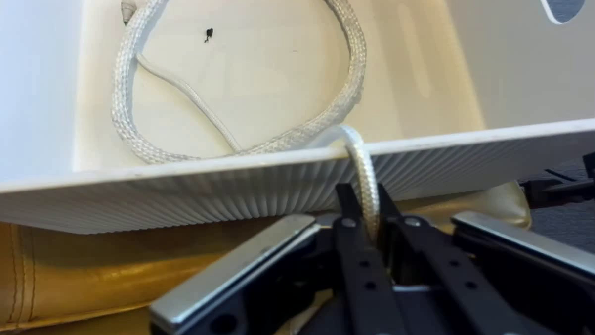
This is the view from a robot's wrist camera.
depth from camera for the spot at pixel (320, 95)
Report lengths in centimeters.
Depth: 33.6 centimeters.
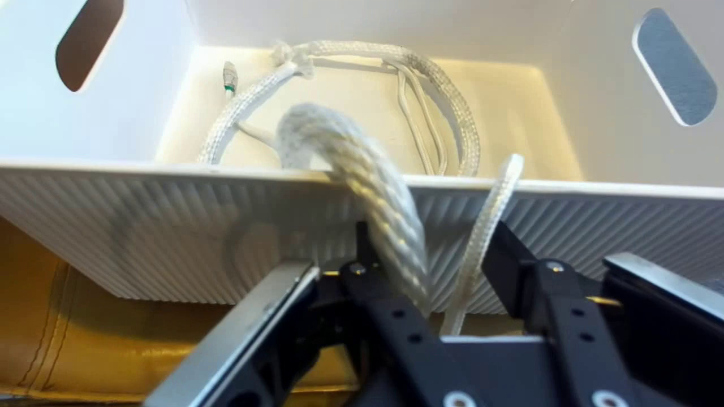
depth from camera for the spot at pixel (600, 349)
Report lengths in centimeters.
Depth: 8.1 centimeters.
